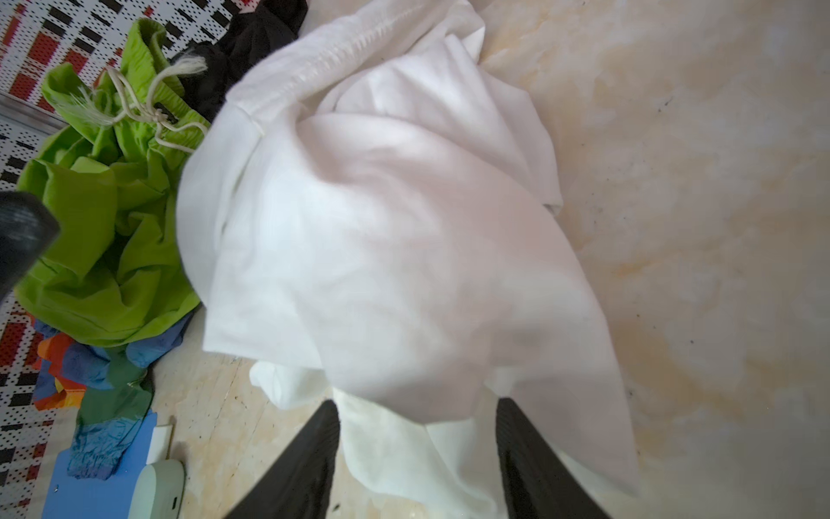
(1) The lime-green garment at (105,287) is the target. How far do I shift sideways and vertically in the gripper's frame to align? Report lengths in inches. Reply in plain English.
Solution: To line the gripper up with the lime-green garment at (105,287) in its own frame, it should move 11.5 in to the left and 2.4 in down.
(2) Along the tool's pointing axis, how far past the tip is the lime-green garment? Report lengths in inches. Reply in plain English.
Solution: In the pointing direction, the distance still to close between the jaws and the lime-green garment is 6.7 in.
